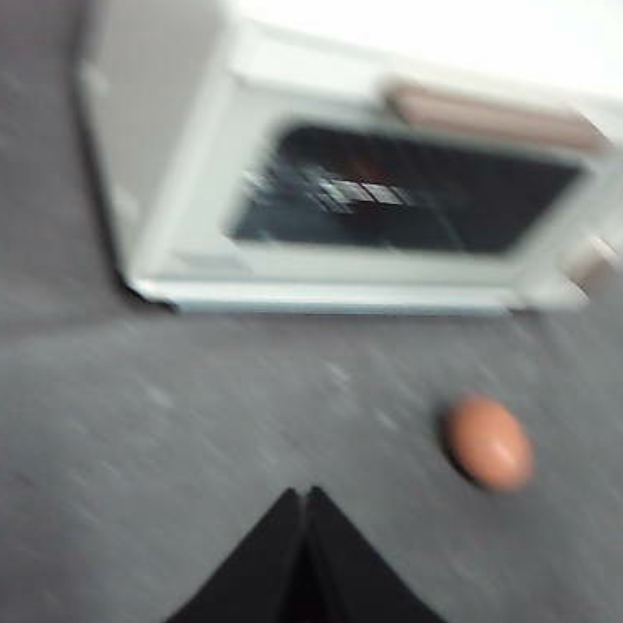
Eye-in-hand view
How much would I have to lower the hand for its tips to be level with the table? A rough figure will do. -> 23 cm
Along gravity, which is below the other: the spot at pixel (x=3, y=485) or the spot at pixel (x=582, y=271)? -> The spot at pixel (x=3, y=485)
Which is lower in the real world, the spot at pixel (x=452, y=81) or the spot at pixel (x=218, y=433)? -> The spot at pixel (x=218, y=433)
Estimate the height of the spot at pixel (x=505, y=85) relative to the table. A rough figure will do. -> 20 cm
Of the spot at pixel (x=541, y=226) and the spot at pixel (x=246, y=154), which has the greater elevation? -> The spot at pixel (x=246, y=154)
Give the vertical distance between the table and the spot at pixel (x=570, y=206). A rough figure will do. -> 12 cm
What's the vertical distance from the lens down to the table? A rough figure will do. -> 33 cm
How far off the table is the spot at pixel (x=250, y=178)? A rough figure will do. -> 12 cm
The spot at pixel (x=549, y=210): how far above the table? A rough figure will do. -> 12 cm
